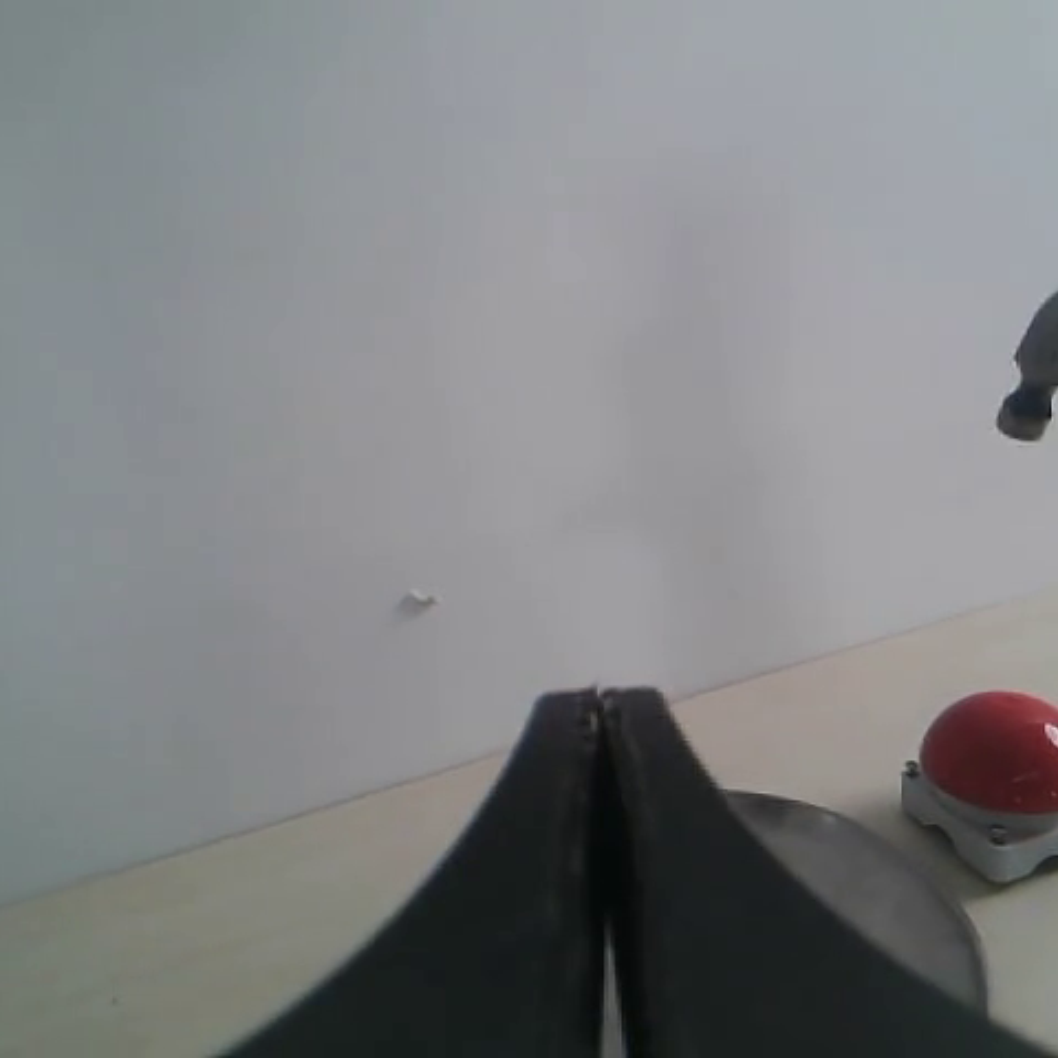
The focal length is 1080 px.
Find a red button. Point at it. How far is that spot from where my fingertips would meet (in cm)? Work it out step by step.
Where the fingertips would meet: at (597, 769), depth ≈ 12.0 cm
Red button: at (999, 750), depth ≈ 56.6 cm
Forward = object depth − fingertip depth = 56.6 − 12.0 = 44.6 cm
Right of the fingertips ≈ 21.4 cm
Down from the fingertips ≈ 10.8 cm
Straight-line distance = √(forward² + right² + down²) = √(44.6² + 21.4² + 10.8²) = 50.6 cm
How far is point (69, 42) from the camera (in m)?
0.53
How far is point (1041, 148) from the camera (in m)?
0.74
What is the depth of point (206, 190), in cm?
56.8
